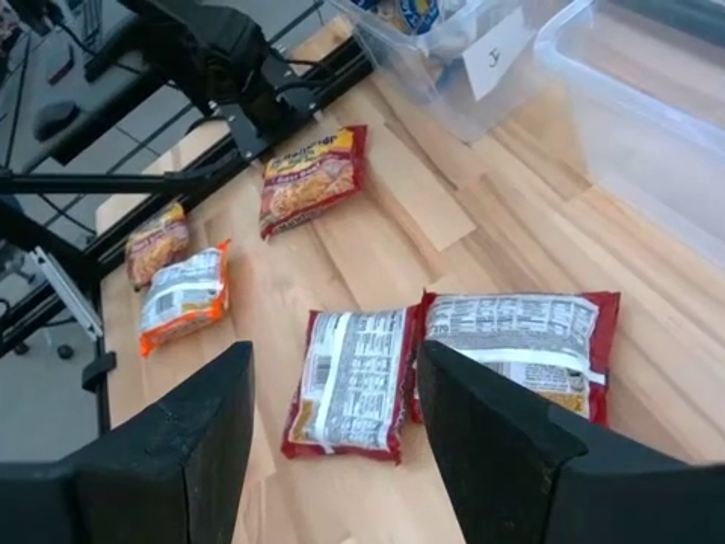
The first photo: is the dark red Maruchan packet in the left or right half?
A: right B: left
A

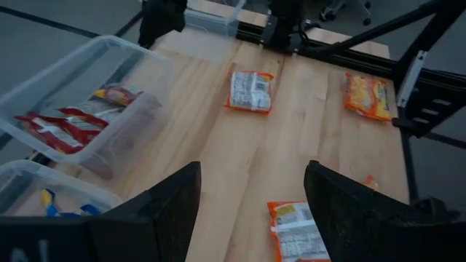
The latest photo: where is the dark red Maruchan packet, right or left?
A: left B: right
A

